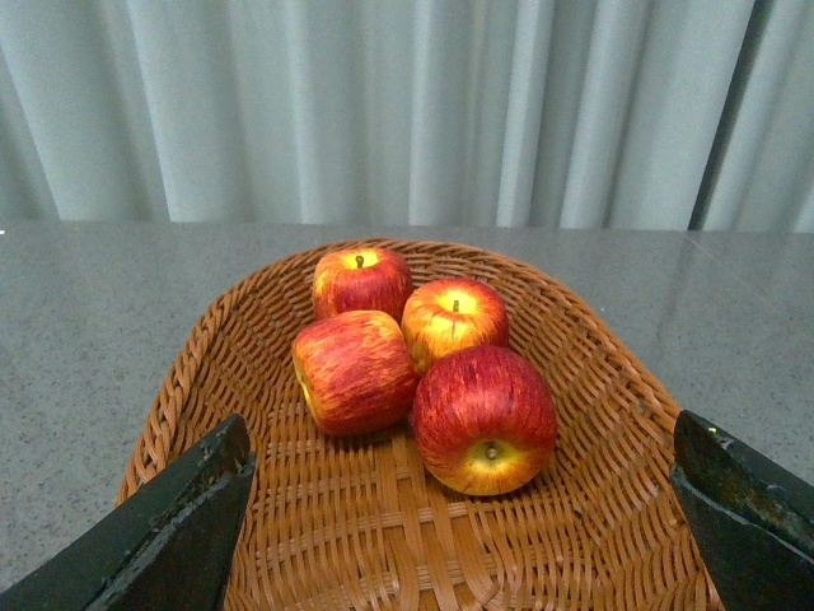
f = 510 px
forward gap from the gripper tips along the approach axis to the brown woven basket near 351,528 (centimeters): 8.0
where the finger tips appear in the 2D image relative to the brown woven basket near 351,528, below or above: above
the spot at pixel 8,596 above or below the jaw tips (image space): below
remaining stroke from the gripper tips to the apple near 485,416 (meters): 0.092
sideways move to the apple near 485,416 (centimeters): right 2.6
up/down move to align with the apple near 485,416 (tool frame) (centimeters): down 8.1
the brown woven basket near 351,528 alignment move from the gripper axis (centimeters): left 3.5, down 14.0
